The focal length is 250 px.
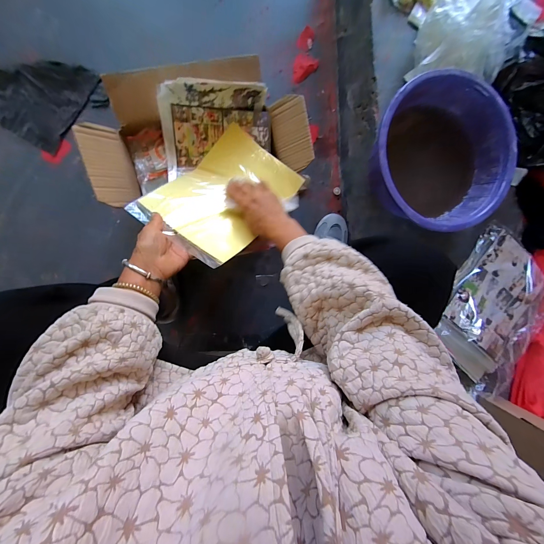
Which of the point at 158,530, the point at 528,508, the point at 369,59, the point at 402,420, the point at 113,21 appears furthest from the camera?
the point at 113,21

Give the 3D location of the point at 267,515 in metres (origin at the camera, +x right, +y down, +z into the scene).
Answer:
(-0.002, 0.115, 0.121)

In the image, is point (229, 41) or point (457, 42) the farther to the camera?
point (229, 41)

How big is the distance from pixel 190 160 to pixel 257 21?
1.595ft

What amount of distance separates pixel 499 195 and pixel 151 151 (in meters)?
0.693

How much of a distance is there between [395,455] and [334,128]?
78.2 cm

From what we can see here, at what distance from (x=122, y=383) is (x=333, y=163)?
2.337 feet

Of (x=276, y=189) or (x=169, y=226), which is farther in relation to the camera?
(x=276, y=189)

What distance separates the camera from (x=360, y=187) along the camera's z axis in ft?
2.115

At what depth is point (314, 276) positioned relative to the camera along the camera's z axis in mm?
313

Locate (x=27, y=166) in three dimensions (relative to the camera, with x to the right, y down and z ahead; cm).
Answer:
(-58.3, -25.1, 60.8)

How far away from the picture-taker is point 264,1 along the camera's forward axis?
0.666m

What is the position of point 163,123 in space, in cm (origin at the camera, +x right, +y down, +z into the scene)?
(-20.1, -27.5, 47.3)

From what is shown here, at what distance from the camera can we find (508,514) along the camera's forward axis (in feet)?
0.391

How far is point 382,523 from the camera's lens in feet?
0.386

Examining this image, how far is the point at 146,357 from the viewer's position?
280 mm

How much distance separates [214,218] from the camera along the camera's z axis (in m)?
0.462

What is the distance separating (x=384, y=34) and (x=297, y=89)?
0.747ft

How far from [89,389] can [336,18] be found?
982 mm

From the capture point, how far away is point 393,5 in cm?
55.2

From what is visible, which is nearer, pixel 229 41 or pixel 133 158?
pixel 133 158

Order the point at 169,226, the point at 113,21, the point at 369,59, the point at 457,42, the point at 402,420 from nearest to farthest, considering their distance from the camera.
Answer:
1. the point at 402,420
2. the point at 169,226
3. the point at 457,42
4. the point at 369,59
5. the point at 113,21

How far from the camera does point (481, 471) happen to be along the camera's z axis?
0.456 feet
